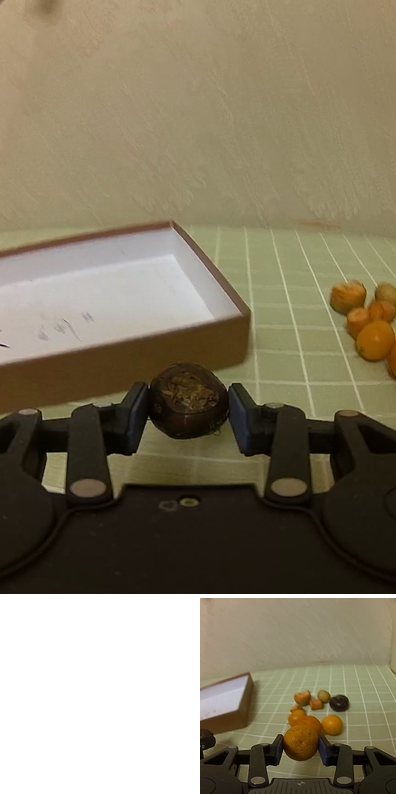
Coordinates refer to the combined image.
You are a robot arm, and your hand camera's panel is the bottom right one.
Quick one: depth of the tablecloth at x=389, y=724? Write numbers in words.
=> Twenty-two centimetres.
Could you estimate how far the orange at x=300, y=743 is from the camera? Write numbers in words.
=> Twelve centimetres.
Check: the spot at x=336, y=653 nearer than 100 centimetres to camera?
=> Yes.
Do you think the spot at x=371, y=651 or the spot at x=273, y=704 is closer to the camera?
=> The spot at x=273, y=704.
